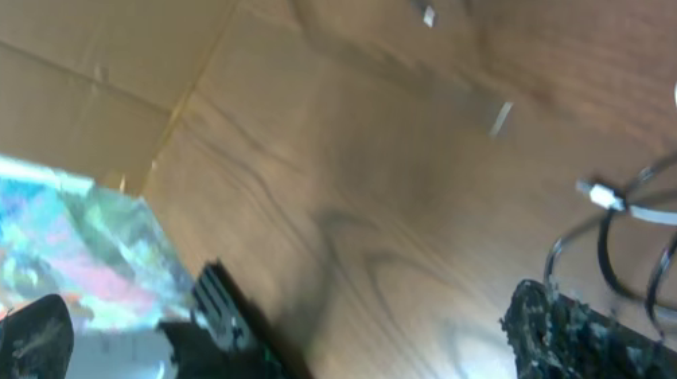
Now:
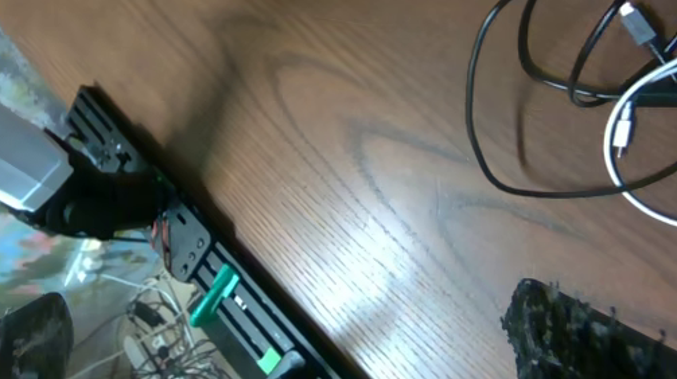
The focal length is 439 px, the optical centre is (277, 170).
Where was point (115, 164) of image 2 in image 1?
[229, 338]
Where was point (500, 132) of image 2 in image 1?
hidden
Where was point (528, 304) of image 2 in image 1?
on the gripper
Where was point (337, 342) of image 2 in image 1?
out of view
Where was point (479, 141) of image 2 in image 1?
hidden
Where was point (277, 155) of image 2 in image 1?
[375, 344]
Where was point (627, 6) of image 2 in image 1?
out of view
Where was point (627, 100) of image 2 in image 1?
out of view
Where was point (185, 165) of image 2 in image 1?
[290, 344]
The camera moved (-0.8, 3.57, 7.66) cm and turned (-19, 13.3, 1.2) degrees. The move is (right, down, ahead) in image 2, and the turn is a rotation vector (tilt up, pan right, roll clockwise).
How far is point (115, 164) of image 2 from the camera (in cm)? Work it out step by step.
Match in image 1: (229, 338)
Lens distortion: small
With the camera's turn undone = (229, 338) rotated by (19, -13.3, -1.2) degrees = (130, 191)
Disparity in y = 191 − 164 = 27 px
Pixels from centre = 191 − 170 = 21 px
Depth = (focal length × move down − pixels from centre × move ahead) / disparity = (439 × 3.57 − 21 × 7.66) / 27 = (1567.23 − 160.86) / 27 = 1406.37 / 27 = 52.1 cm
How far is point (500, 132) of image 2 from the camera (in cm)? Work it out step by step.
Match in image 1: hidden, so can't triangulate
Estimated depth ≈ 32.0 cm
